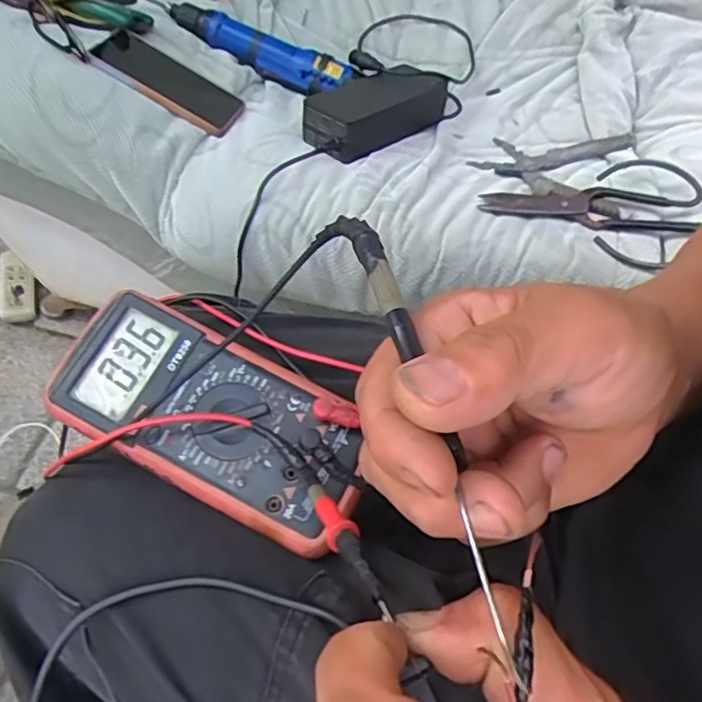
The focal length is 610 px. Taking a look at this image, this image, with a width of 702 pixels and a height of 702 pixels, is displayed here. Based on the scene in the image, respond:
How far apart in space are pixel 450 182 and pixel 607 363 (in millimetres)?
492

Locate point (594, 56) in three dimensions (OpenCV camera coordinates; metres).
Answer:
(0.300, -0.364, 0.750)

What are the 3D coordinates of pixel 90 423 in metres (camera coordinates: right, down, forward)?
(-0.147, 0.041, 0.338)

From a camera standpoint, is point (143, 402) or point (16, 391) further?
point (16, 391)

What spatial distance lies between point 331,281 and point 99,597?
398 mm

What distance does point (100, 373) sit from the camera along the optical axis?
34.2 cm

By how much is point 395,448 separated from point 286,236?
459 mm

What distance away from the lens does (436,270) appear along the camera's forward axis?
1.968ft

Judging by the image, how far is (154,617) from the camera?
300mm

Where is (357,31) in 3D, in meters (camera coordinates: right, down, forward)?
(0.009, -0.423, 0.793)

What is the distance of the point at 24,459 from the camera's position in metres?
0.817

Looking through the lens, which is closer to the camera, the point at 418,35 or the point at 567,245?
the point at 567,245

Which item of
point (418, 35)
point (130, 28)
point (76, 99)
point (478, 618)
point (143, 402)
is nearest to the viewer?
point (478, 618)

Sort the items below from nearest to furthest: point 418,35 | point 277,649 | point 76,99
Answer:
1. point 277,649
2. point 76,99
3. point 418,35

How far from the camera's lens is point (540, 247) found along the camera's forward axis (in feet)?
1.929

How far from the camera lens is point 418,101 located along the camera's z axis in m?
0.705

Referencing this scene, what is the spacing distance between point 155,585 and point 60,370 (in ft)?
0.432

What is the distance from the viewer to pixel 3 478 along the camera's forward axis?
807 mm

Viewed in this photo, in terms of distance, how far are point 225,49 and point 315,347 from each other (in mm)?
513

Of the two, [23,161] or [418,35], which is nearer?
[23,161]

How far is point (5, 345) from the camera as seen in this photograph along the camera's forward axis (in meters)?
0.919

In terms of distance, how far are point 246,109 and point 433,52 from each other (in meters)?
0.277

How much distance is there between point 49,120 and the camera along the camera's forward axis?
0.583 metres
